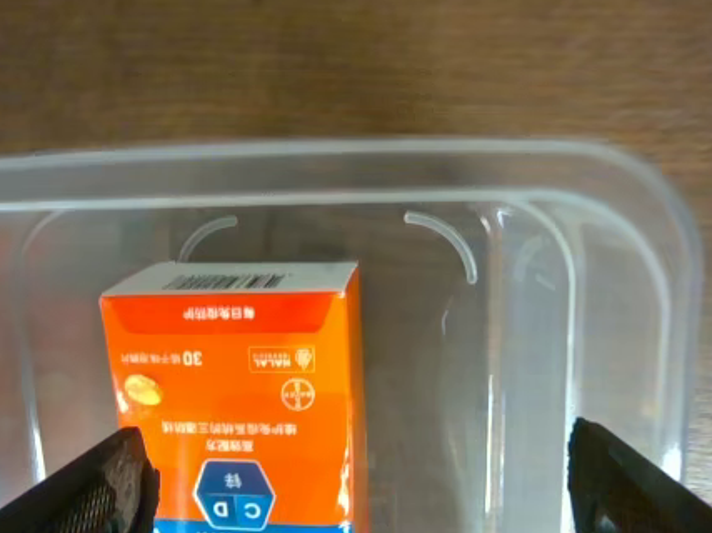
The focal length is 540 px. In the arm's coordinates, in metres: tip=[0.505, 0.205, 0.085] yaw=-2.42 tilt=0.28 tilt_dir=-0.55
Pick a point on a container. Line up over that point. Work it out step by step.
Container: pixel (521, 242)
Spot straight below the gripper: (361, 320)
Gap right in the image ≈ 0.052 m
Gap up in the image ≈ 0.027 m
Image right, in the arm's axes = (cos(yaw), sin(yaw)) = (cos(-2.42), sin(-2.42)) = (-0.751, -0.661)
Image up, in the arm's axes = (-sin(yaw), cos(yaw)) = (0.661, -0.751)
Move = gap right · image right + gap up · image up = 0.052 · (-0.751, -0.661) + 0.027 · (0.661, -0.751) = (-0.021, -0.055) m
Target = tip + move = (0.505, 0.205) + (-0.021, -0.055) = (0.484, 0.150) m
Distance to move = √((-0.021)² + (-0.055)²) = 0.059 m
Lined up to begin with (within 0.02 m)? 0.059 ≥ 0.02, so no
